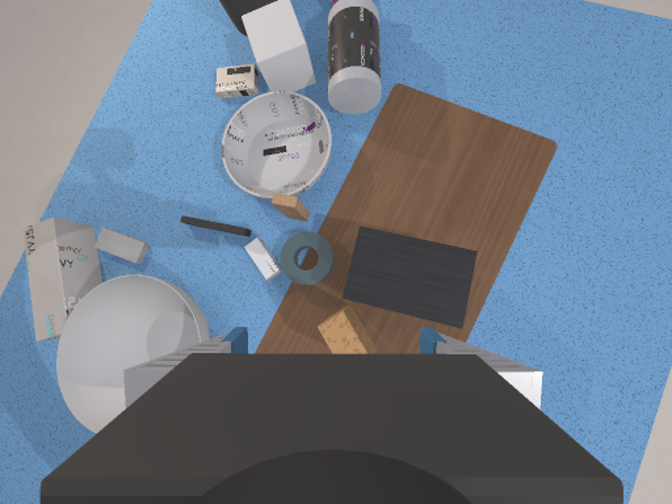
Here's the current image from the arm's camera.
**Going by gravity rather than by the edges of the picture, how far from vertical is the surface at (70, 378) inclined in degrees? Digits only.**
10

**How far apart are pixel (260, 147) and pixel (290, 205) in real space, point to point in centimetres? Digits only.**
14.4

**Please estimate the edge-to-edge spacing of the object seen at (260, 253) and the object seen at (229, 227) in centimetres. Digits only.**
1.4

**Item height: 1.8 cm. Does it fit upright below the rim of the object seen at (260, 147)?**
Yes

